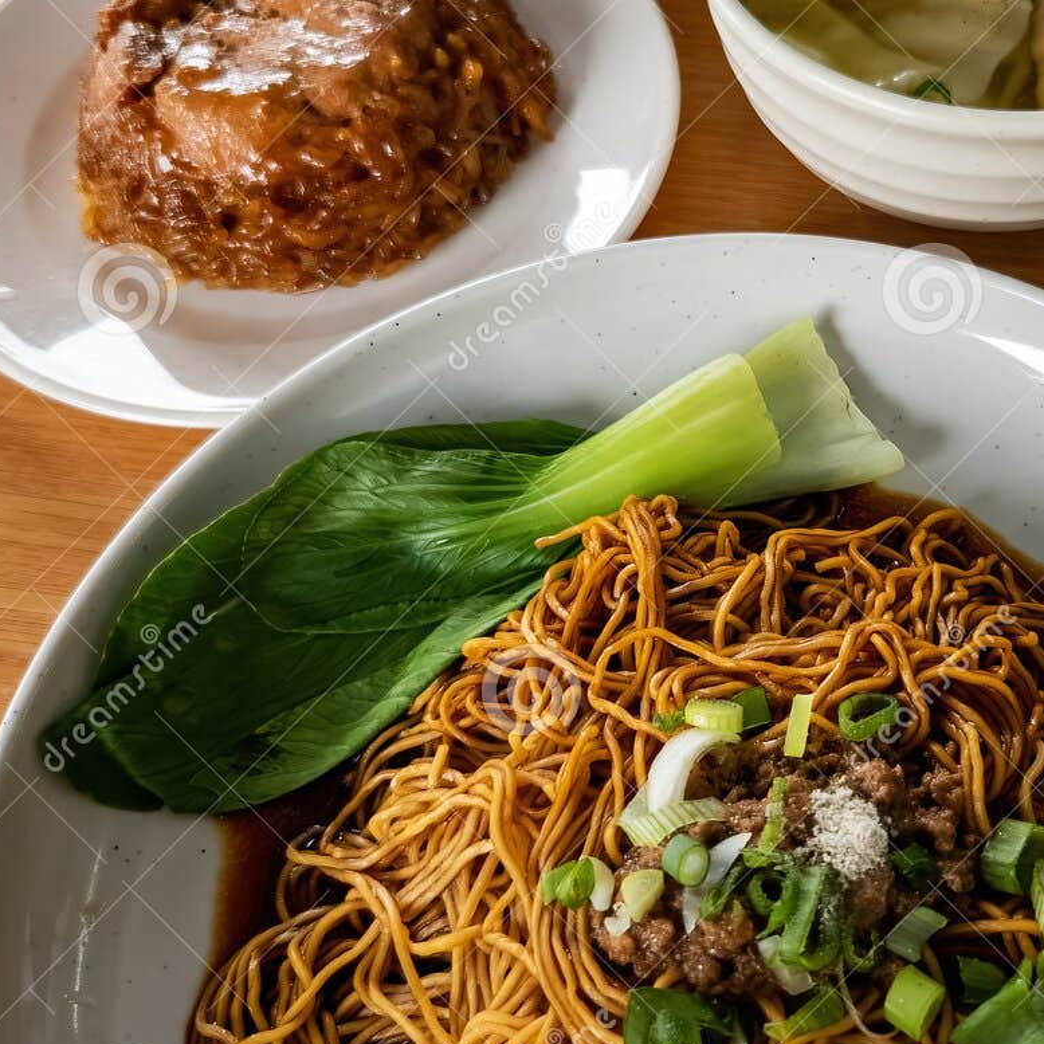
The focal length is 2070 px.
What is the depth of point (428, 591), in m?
0.351
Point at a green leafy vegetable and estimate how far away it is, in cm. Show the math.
Location: (409, 570)
Edge pixels: (42, 754), (831, 367)
Apparent span = sqrt((831 - 42)^2 + (754 - 367)^2) = 879 px
True span: about 14.6 cm
Depth = focal length * true span / apparent span = 2070 * 14.6 / 879 = 34.4 cm
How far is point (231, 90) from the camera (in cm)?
39.1
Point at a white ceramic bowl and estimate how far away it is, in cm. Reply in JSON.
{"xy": [965, 134], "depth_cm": 34.6}
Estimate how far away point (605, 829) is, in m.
0.312
